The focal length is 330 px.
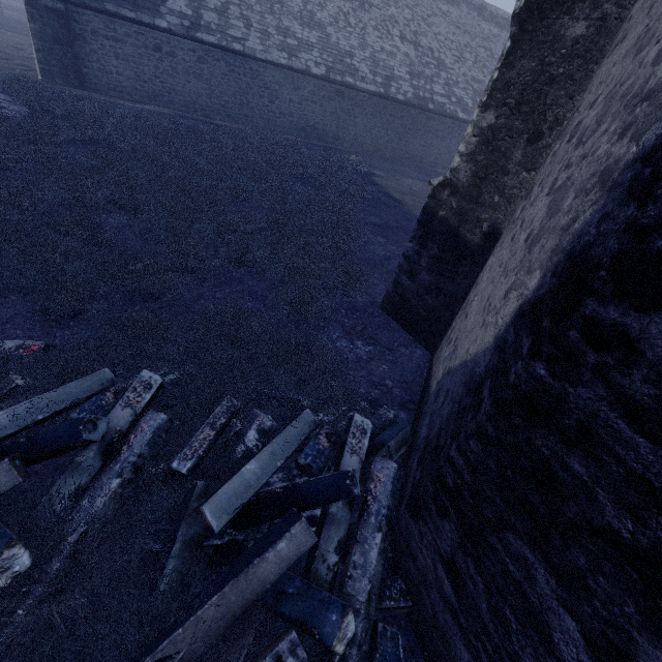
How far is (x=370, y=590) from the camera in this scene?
2295mm

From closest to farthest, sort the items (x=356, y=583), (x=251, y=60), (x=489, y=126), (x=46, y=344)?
(x=356, y=583) < (x=46, y=344) < (x=489, y=126) < (x=251, y=60)

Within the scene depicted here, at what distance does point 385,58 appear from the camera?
17.8 m

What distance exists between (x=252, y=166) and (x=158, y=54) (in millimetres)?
9693

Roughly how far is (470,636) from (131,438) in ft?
8.65

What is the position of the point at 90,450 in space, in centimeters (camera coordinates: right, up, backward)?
(-183, -91, -252)

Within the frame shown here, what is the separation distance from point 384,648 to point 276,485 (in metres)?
1.31

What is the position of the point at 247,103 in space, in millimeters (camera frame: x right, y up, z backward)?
(-4080, 11125, -16219)

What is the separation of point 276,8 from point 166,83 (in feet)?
21.1

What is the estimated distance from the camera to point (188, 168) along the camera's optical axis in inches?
317

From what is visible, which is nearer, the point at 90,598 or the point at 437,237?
the point at 90,598

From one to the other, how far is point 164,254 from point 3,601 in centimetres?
430

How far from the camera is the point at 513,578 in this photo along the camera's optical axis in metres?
1.65

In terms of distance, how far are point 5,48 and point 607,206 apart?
28348 millimetres

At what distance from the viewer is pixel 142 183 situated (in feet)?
22.7

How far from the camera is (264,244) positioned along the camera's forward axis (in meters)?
6.25

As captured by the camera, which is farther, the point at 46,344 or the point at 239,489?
the point at 46,344

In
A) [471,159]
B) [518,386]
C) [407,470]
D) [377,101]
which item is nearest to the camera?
[518,386]

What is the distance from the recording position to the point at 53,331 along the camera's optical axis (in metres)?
3.80

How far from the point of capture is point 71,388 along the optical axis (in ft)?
9.43

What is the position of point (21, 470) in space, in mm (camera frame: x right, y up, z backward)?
(-2035, -914, -2174)

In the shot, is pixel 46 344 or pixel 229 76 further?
pixel 229 76

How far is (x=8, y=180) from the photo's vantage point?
5.70 meters
